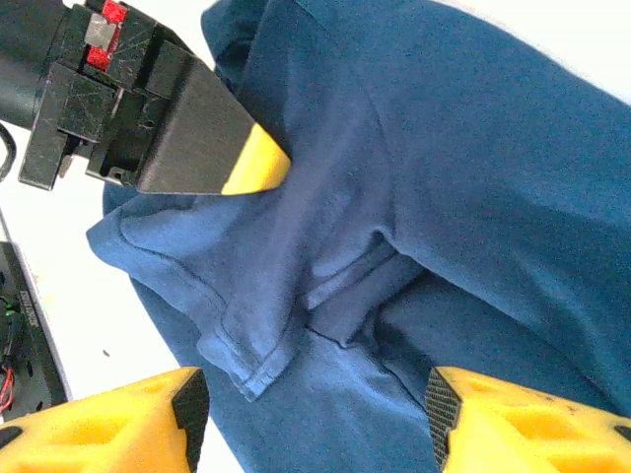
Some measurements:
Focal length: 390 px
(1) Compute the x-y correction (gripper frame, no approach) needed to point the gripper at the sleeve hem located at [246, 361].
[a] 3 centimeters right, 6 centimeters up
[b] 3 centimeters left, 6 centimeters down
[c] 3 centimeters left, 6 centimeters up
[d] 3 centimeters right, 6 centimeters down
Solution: b
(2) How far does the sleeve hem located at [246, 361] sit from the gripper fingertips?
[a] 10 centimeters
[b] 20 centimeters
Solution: a
